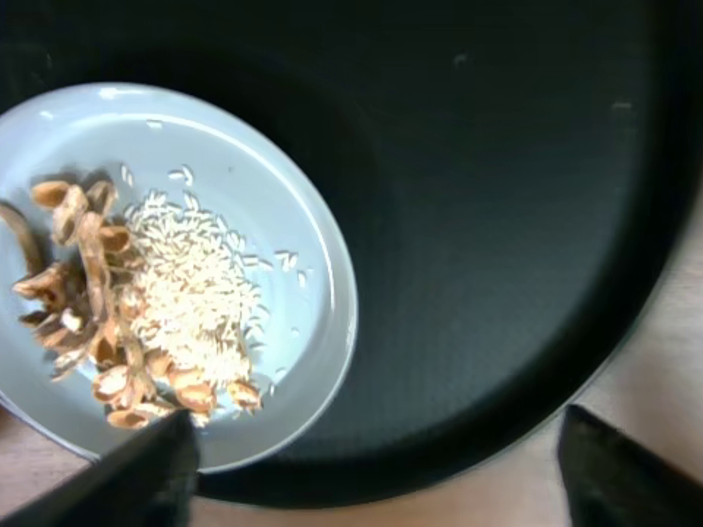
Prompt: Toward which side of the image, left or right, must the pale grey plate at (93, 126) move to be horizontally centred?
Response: Right.

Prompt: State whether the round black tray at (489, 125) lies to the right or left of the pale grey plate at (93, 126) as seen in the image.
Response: Right.

